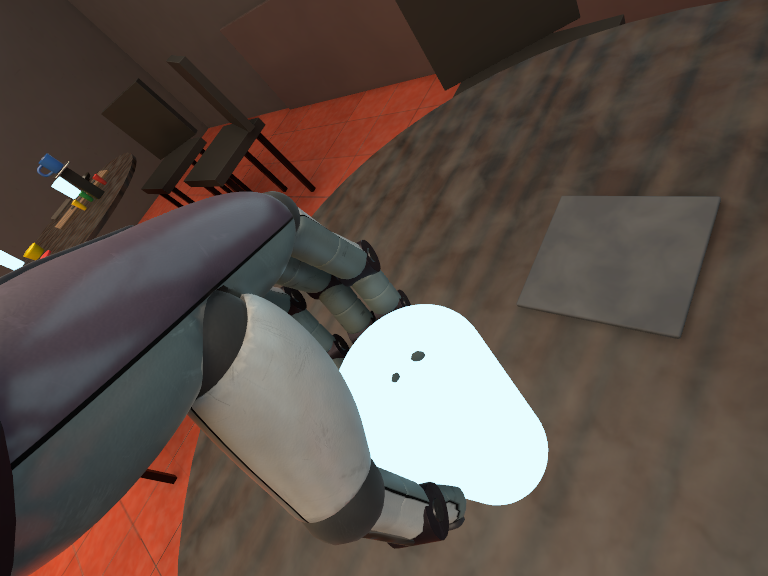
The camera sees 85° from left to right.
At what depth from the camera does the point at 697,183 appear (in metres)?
0.39

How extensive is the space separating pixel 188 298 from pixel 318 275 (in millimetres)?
104

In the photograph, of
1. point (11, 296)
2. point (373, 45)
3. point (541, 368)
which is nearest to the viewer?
point (11, 296)

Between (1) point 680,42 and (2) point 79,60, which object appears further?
(2) point 79,60

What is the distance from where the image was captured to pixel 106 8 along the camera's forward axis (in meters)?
3.35

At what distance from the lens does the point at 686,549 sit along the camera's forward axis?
271 mm

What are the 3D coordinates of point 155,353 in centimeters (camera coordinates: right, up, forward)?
(-3.6, -1.0, 6.5)

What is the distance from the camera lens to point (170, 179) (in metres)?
2.45

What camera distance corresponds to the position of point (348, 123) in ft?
8.68

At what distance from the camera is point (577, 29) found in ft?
3.42

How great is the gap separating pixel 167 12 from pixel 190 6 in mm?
314

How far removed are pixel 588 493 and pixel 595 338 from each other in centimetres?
12.7

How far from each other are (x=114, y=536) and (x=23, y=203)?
3.06 m

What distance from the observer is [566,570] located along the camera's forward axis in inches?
11.78

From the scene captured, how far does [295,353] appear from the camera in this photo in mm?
86

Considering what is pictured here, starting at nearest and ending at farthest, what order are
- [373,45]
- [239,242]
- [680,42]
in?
[239,242], [680,42], [373,45]

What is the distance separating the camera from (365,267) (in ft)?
0.57

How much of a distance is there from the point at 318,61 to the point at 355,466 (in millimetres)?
3038

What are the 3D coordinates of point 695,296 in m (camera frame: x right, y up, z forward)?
(0.255, -0.007, 0.342)

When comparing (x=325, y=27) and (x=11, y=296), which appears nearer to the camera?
(x=11, y=296)

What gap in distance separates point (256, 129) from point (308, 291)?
216.3 centimetres

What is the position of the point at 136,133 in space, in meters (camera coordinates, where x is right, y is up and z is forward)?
(-1.560, 0.974, 2.631)

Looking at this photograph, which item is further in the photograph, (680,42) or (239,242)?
(680,42)
